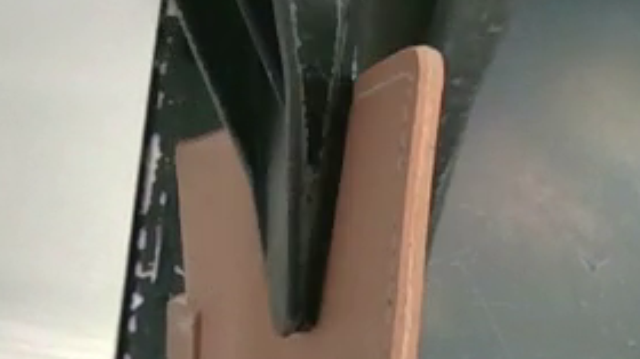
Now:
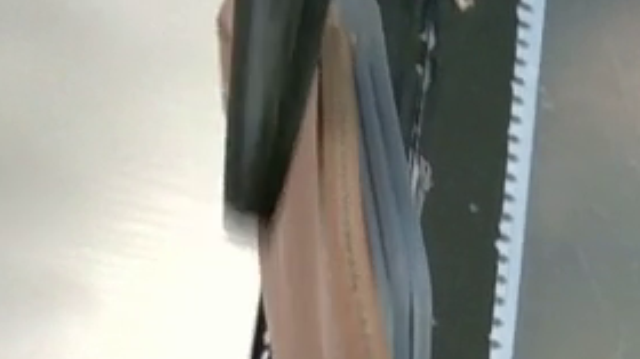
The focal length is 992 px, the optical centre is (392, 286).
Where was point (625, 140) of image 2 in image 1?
[449, 245]
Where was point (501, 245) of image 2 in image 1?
hidden
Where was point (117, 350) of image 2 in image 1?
out of view
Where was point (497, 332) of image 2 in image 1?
out of view
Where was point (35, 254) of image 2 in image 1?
out of view
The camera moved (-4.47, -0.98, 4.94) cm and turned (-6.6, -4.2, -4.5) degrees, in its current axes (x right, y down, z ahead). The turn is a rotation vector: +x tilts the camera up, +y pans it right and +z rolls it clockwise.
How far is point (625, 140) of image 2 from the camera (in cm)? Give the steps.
Same point in image 1: (449, 245)
Lens distortion: small
With the camera's turn undone = (449, 245) rotated by (6.6, 4.2, 4.5) degrees = (531, 136)
Parallax in x = 531 - 625 = -94 px
Pixels from centre = 531 - 392 = 139 px
Depth = (focal length × move right - pixels from centre × move ahead) / parallax = (992 × (-4.47) - 139 × 4.94) / (-94) = (-4434.24 - 686.66) / (-94) = -5120.9 / (-94) = 54.5 cm
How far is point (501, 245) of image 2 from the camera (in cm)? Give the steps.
Same point in image 1: hidden, so can't triangulate
Depth by eye ≈ 49.7 cm
